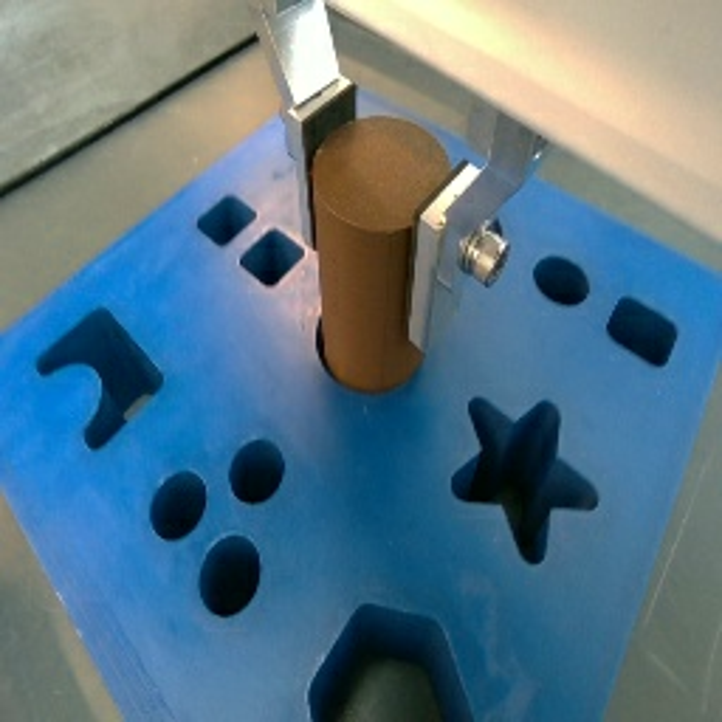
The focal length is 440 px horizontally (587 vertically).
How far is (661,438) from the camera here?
0.147 m

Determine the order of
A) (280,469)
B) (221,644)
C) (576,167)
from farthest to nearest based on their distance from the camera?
(576,167), (280,469), (221,644)

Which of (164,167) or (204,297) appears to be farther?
(164,167)

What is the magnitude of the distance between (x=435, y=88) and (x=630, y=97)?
12.97 inches

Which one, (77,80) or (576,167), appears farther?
(77,80)

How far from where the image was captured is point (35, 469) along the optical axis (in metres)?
0.150

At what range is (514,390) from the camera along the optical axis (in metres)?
0.158

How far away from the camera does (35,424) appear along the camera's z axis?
0.159 m

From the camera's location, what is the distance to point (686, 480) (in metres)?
0.194

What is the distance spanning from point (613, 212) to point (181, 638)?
29.3 cm

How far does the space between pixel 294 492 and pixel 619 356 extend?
125 millimetres

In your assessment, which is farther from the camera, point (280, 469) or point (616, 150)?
point (280, 469)

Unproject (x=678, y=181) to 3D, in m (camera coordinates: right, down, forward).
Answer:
(0.047, -0.019, 0.062)

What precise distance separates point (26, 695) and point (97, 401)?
8.4cm

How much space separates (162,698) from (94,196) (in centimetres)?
27.6

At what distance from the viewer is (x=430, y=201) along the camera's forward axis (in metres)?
0.109

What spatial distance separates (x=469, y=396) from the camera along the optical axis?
0.157 metres

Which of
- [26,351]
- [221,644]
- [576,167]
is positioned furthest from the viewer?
[576,167]

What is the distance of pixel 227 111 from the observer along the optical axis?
1.154 feet

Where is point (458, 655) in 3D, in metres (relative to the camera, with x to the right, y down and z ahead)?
(0.029, 0.060, 0.119)

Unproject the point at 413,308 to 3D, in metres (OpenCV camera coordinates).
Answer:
(0.017, -0.011, 0.124)

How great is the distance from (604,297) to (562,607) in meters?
0.100

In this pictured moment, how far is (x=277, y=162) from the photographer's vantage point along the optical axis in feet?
0.752
